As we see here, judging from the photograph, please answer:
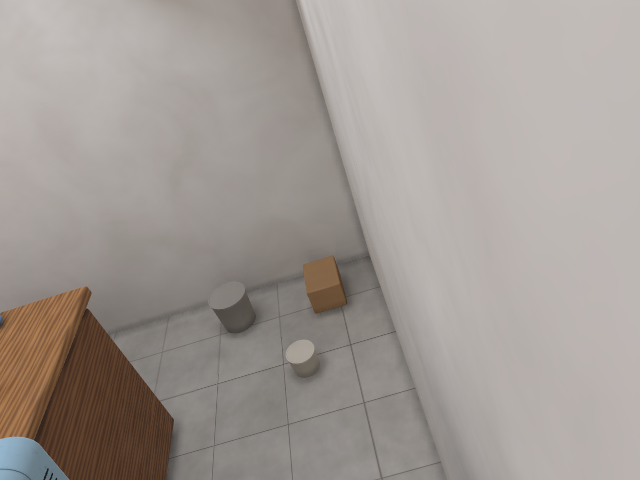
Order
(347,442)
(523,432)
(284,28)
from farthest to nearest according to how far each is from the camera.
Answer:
(284,28) > (347,442) > (523,432)

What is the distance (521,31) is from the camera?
5.55 inches

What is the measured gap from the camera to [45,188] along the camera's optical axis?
2.152 meters

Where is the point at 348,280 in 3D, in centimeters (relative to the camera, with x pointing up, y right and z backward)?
(-19.9, 14.0, -245.8)

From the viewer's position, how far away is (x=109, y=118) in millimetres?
2018

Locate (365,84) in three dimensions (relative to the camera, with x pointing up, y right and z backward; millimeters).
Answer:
(167, 49, -537)

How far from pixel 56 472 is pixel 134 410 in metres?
1.166

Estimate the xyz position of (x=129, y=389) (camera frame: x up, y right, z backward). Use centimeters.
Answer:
(-52.9, -67.4, -176.9)

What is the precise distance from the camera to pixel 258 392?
2.062 meters

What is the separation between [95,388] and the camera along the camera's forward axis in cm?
157.2

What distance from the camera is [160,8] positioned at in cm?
181.9

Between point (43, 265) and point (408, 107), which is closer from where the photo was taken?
point (408, 107)

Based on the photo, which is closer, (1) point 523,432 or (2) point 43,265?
(1) point 523,432

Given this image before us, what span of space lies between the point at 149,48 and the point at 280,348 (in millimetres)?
1336

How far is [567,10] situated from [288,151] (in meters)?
2.112

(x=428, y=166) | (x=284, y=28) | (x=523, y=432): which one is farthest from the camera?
(x=284, y=28)

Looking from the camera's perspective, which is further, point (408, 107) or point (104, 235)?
point (104, 235)

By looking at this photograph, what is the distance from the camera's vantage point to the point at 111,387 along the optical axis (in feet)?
5.453

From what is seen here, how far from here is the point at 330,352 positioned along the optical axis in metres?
2.123

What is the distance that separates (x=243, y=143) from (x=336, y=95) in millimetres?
1078

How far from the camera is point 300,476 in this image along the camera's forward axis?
1.719 metres

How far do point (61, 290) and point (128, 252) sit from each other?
41.2cm

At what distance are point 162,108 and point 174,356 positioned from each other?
1.144 m
